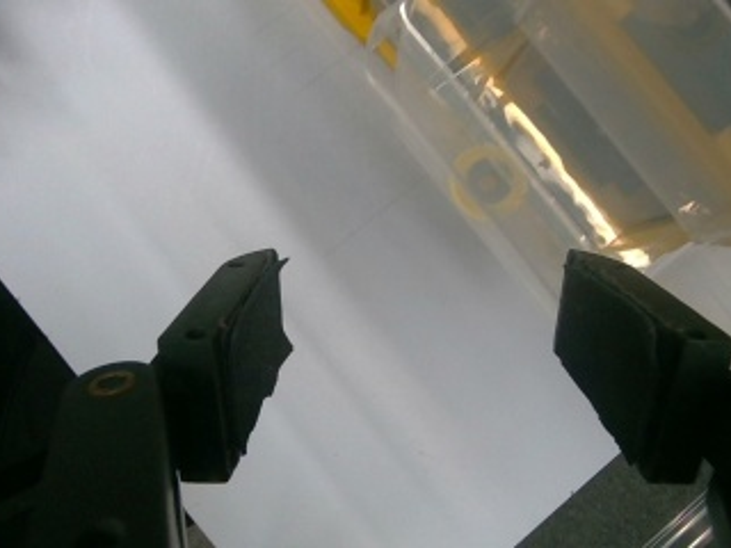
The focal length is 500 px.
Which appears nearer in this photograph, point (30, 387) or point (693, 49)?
point (693, 49)

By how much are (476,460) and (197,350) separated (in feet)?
1.243

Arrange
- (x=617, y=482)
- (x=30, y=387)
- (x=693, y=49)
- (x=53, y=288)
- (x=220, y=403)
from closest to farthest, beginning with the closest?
(x=220, y=403)
(x=693, y=49)
(x=53, y=288)
(x=30, y=387)
(x=617, y=482)

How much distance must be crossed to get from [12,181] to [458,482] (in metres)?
0.431

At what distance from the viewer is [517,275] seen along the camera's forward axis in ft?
1.344

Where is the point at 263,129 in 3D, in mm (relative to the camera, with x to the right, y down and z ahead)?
(-83, -119, 410)

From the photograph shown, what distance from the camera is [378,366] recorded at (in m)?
0.405

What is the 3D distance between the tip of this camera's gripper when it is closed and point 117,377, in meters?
0.063

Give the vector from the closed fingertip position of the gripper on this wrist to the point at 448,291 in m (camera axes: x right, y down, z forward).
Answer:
(0.057, 0.008, 0.296)

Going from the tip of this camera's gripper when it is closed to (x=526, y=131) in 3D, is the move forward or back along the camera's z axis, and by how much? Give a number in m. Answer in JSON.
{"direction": "forward", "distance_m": 0.190}

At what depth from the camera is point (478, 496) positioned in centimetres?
40.2

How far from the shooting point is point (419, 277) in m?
0.408

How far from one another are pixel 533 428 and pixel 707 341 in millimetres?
368

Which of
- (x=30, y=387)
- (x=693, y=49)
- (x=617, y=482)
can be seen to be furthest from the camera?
(x=617, y=482)

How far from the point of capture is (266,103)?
16.17 inches

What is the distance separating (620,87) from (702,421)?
15.0cm

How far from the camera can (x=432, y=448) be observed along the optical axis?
40.3 cm

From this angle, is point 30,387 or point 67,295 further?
point 30,387

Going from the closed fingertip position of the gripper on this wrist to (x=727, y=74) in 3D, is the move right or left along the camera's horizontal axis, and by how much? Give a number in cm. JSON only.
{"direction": "right", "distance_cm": 9.1}

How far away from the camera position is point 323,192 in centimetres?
40.9

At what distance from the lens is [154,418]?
6.2 centimetres

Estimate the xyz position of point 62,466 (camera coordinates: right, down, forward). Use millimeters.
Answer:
(-33, 21, 55)

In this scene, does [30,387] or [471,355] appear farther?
[30,387]

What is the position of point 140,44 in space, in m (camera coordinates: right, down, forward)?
(-0.184, -0.188, 0.409)

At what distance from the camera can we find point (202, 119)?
0.409 metres

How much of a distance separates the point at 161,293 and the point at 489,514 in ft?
1.054

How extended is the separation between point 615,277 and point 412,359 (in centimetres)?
32.4
